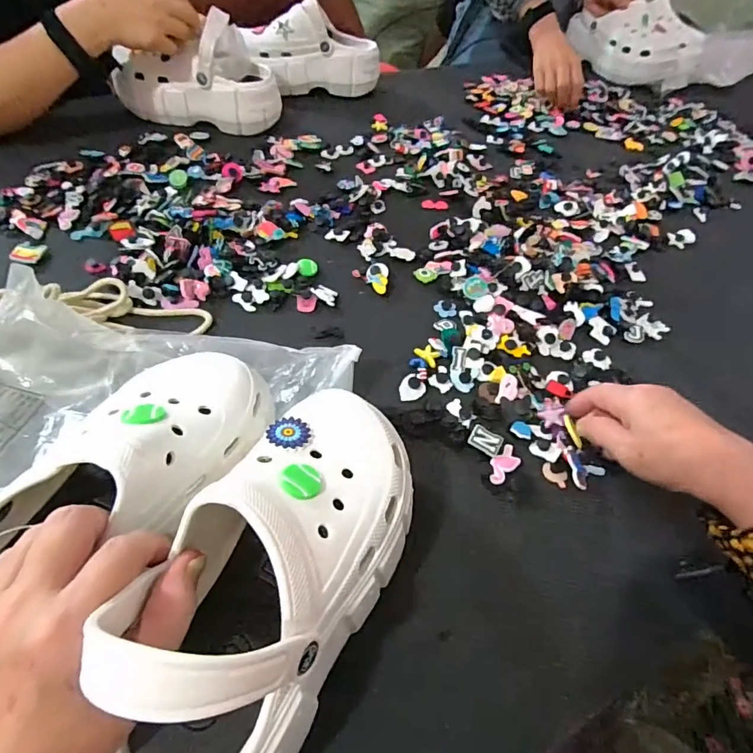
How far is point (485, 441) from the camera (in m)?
0.383
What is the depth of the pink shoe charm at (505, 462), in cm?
37.8
